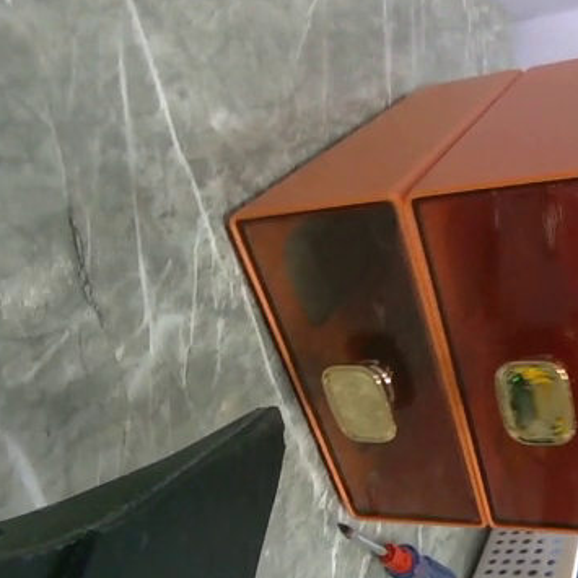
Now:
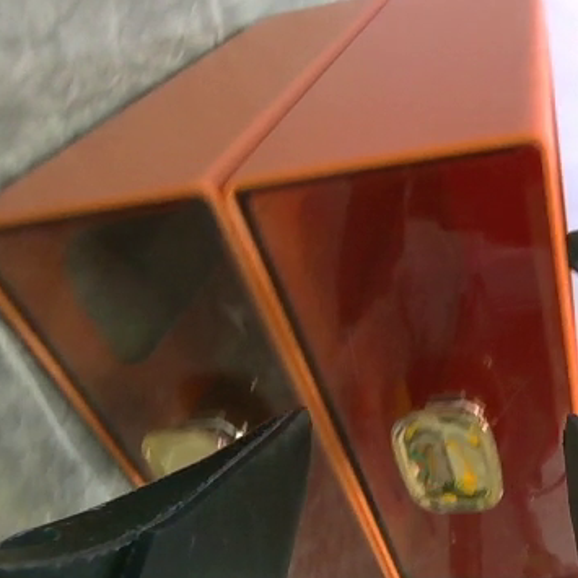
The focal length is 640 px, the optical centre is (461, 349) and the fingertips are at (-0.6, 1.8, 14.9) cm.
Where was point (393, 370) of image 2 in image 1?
[501, 332]
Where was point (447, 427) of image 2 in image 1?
[535, 373]
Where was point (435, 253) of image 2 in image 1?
[536, 249]
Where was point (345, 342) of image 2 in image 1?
[470, 311]
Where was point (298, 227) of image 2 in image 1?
[446, 226]
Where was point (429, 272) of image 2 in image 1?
[531, 263]
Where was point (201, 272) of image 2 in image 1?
[372, 259]
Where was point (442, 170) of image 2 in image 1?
[544, 190]
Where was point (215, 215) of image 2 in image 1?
[396, 215]
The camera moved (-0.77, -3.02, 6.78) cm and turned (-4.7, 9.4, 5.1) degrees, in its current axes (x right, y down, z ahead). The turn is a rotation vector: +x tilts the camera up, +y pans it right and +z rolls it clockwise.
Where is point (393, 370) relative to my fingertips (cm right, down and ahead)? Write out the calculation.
In image 1: (501, 332)
Lens distortion: small
With the camera's turn undone = (501, 332) rotated by (4.7, -9.4, -5.1) degrees = (392, 280)
Disparity in y = 280 − 370 = -90 px
Pixels from centre = 280 − 349 = -69 px
Depth = (focal length × move down − pixels from centre × move ahead) ÷ disparity = (640 × (-3.02) − (-69) × 6.78) ÷ (-90) = (-1932.8 − (-467.82)) ÷ (-90) = -1464.98 ÷ (-90) = 16.3 cm
Right of the camera = (x − centre x) × depth ÷ focal length = (393 − 461) × 16.3 ÷ 640 = -1.7 cm
Down from the camera = (y − centre y) × depth ÷ focal length = (370 − 349) × 16.3 ÷ 640 = 0.5 cm
From the fingertips = (right, down, depth) − fingertips = (-1.7, 0.5, 16.3) − (-0.6, 1.8, 14.9) = (-1.1, -1.3, 1.4) cm
Between the fingers? no
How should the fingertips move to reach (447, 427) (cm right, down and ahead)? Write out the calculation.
In image 1: (535, 373)
Lens distortion: small
With the camera's turn undone = (535, 373) rotated by (4.7, -9.4, -5.1) degrees = (429, 318)
Disparity in y = 318 − 427 = -109 px
Pixels from centre = 318 − 349 = -31 px
Depth = (focal length × move down − pixels from centre × move ahead) ÷ disparity = (640 × (-3.02) − (-31) × 6.78) ÷ (-109) = (-1932.8 − (-210.18)) ÷ (-109) = -1722.62 ÷ (-109) = 15.8 cm
Right of the camera = (x − centre x) × depth ÷ focal length = (447 − 461) × 15.8 ÷ 640 = -0.3 cm
Down from the camera = (y − centre y) × depth ÷ focal length = (427 − 349) × 15.8 ÷ 640 = 1.9 cm
From the fingertips = (right, down, depth) − fingertips = (-0.3, 1.9, 15.8) − (-0.6, 1.8, 14.9) = (0.3, 0.1, 0.9) cm
Between the fingers? yes
